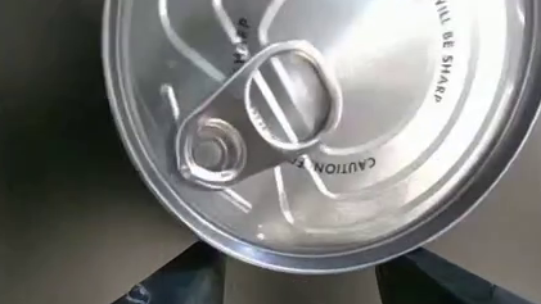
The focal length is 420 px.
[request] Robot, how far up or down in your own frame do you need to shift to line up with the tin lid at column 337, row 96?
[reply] Up by 4.4 centimetres.
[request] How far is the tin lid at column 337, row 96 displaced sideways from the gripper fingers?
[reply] Right by 0.2 centimetres.
